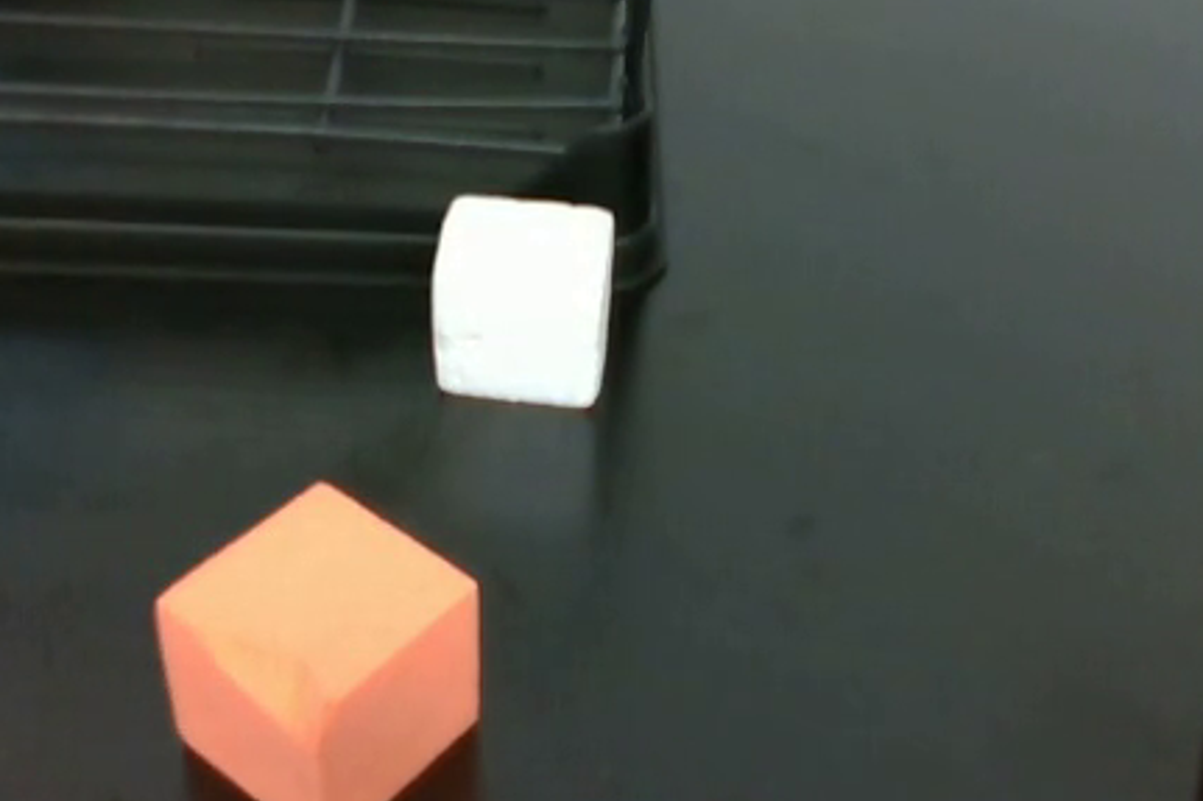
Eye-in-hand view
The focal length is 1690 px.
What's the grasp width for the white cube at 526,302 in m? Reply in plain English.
Somewhere near 0.040 m.
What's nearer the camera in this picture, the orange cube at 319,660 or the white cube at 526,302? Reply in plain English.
The orange cube, it seems.
